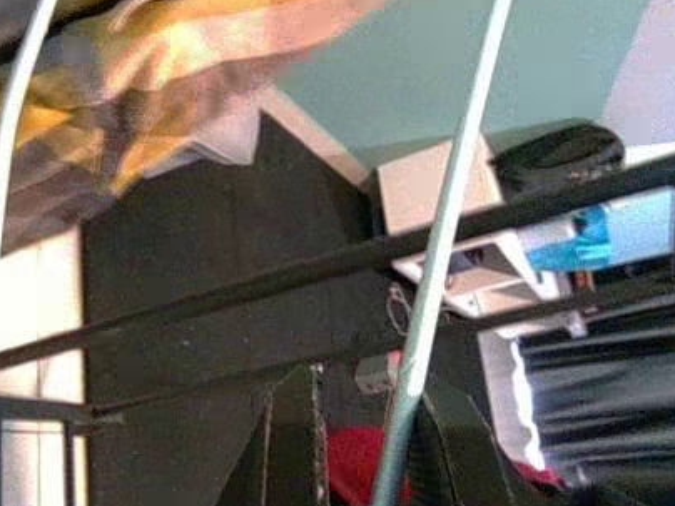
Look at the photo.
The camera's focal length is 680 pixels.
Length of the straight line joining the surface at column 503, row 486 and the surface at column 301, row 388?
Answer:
3.0 cm.
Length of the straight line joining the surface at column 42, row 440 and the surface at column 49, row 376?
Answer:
9.2 cm.
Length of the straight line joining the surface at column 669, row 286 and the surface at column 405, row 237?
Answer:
32.0 cm.
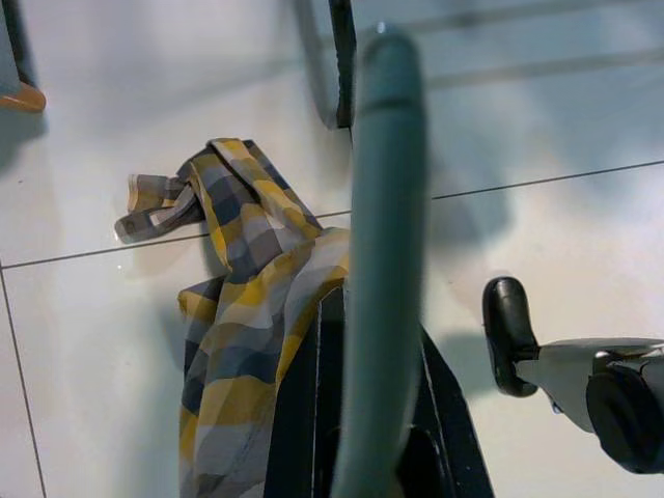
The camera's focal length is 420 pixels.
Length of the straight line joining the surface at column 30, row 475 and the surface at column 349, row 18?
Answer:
83.0 cm.
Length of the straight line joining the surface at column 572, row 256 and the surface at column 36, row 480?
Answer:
93.6 cm.
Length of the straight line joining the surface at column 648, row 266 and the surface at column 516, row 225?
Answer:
24.2 cm.
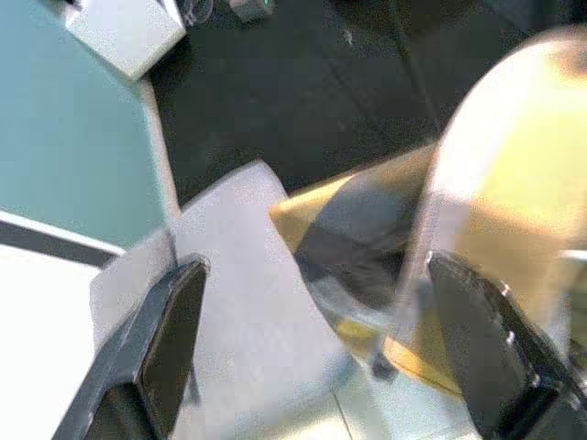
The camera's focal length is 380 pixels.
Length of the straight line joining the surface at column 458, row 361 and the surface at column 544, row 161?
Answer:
5.8 cm.
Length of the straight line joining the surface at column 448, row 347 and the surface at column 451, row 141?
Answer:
5.9 cm.
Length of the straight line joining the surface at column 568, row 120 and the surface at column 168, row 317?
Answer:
11.2 cm.
